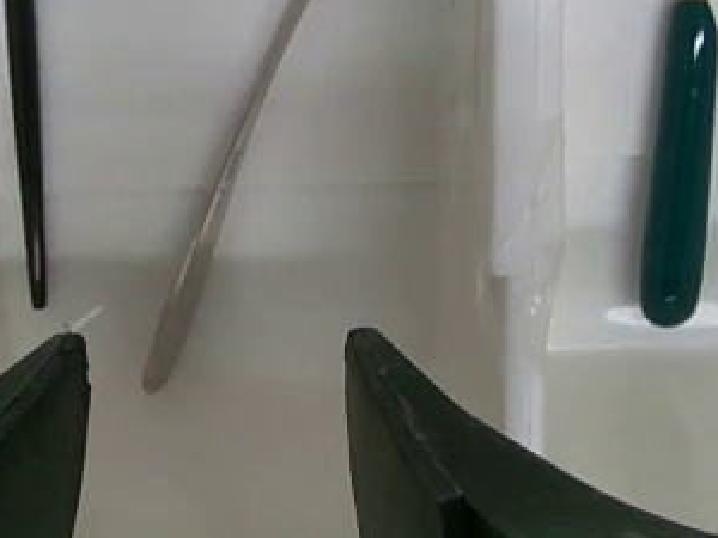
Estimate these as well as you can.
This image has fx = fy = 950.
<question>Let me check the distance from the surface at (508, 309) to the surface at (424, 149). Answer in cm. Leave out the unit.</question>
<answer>9.0</answer>
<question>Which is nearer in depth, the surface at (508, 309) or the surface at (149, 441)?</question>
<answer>surface at (508, 309)</answer>
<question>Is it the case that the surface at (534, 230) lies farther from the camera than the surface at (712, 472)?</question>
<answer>No</answer>
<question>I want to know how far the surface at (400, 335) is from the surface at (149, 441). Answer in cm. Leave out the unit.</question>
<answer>7.3</answer>
